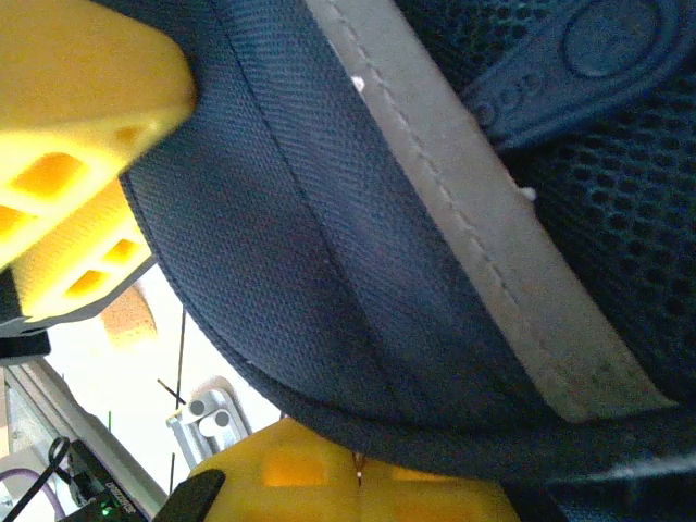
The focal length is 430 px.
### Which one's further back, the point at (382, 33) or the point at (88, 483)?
The point at (88, 483) is further.

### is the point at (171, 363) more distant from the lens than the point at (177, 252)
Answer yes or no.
Yes.

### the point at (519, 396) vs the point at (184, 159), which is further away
Looks like the point at (184, 159).

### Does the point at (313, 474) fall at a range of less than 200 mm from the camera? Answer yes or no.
Yes.

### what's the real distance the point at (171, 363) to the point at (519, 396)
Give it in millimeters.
Approximately 303 mm.

